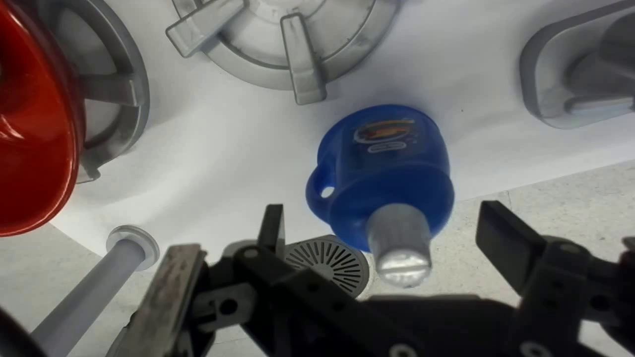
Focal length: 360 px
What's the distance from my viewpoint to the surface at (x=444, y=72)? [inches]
8.2 inches.

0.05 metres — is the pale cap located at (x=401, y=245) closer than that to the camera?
no

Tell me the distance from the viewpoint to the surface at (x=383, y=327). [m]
Estimated at 0.074 metres.

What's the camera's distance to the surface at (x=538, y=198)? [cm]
Looks like 71.0 centimetres.

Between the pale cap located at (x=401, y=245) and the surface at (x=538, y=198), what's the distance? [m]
Estimated: 0.714 metres.

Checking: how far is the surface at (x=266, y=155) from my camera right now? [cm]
It's roughly 24.9 centimetres from the lens.

